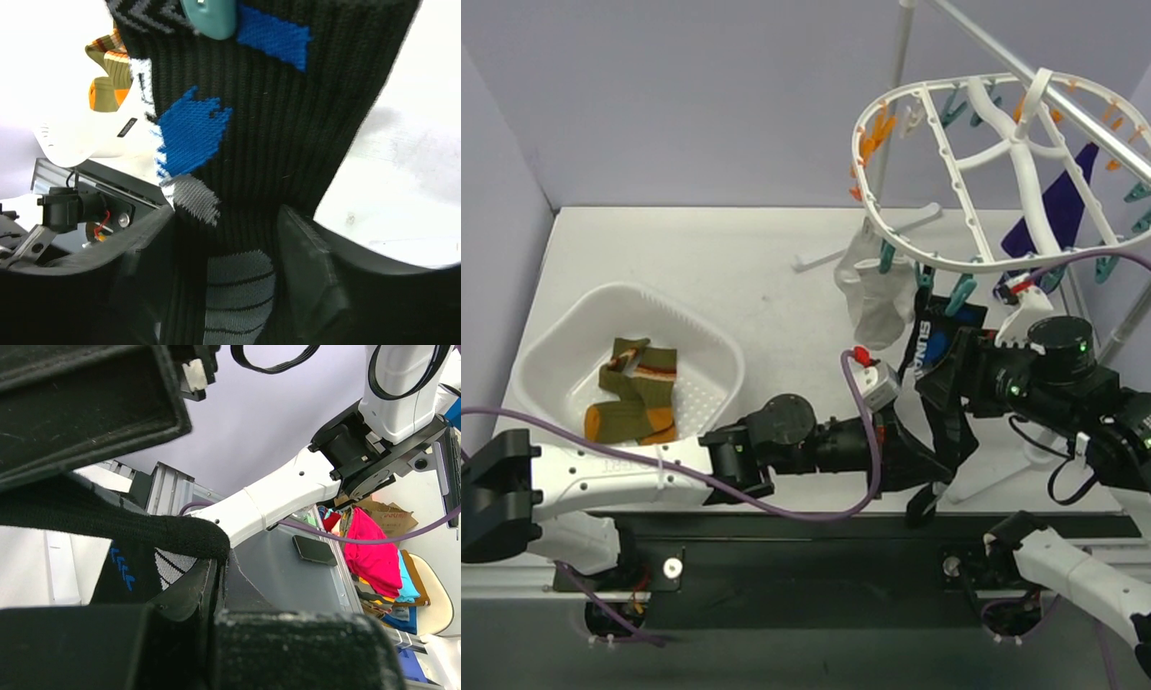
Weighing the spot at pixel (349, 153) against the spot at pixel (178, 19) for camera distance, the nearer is the spot at pixel (178, 19).
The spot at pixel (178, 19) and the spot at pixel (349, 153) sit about 359 mm from each other.
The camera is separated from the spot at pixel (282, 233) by 137 mm.
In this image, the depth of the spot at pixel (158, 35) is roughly 98 mm.
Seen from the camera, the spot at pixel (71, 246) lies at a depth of 700 mm.
